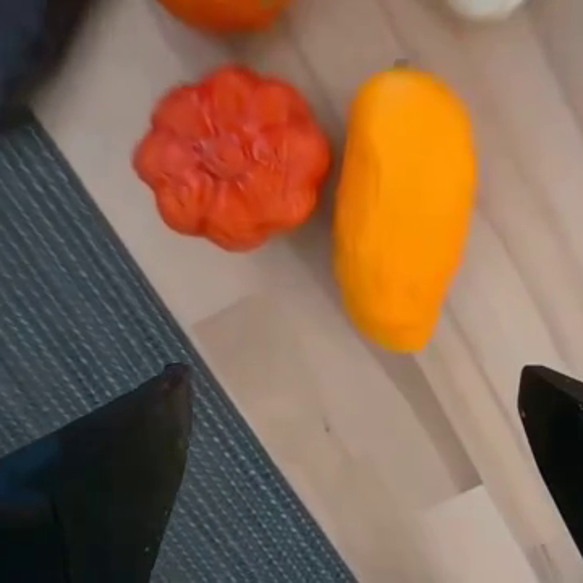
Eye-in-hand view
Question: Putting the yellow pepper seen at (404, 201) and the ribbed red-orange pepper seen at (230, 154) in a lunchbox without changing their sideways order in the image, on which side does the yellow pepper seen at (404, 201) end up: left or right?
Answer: right

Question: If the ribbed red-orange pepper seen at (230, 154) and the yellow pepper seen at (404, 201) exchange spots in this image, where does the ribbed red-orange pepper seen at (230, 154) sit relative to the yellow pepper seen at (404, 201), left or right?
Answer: right

